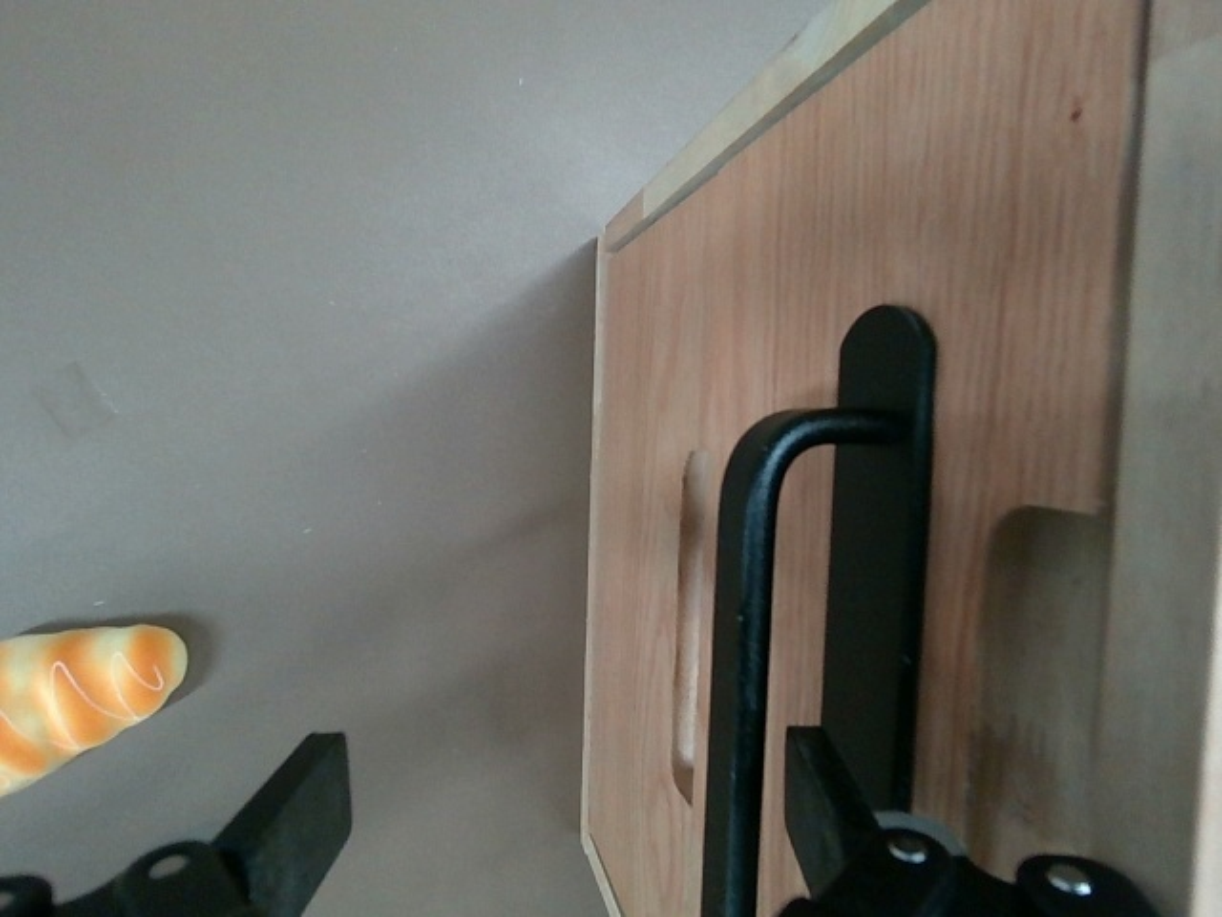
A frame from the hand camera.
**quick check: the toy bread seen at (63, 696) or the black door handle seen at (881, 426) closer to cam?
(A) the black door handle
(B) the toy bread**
(A)

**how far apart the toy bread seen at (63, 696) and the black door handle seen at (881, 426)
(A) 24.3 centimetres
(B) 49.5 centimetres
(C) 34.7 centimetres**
(C)

